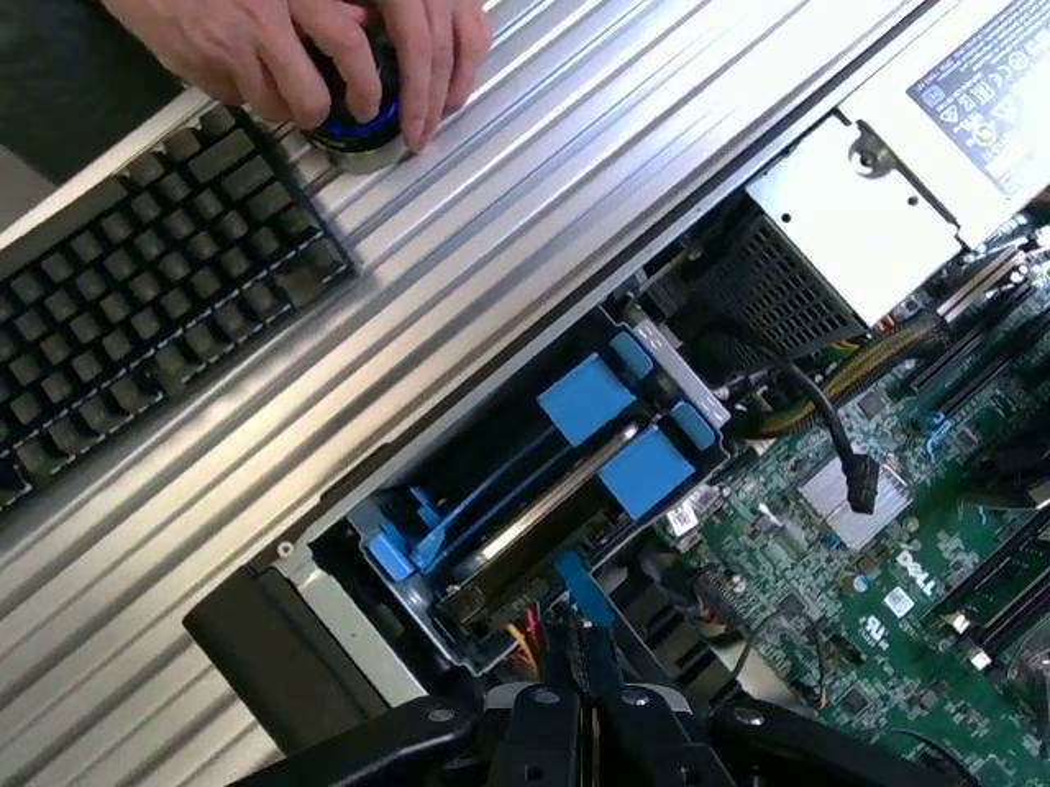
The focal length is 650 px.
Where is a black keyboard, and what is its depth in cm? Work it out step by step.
Position in the image: (191, 253)
Edge pixels: (59, 213), (181, 394)
Apparent size = √((181 - 59)² + (394 - 213)²) = 218 px
Actual size ≈ 12.1 cm
Depth = focal length × actual size / apparent size = 650 × 12.1 / 218 = 36.1 cm
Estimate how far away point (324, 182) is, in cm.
39.1
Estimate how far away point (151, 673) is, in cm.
36.3
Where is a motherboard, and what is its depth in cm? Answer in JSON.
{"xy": [898, 582], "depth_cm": 34.6}
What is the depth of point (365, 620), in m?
0.20
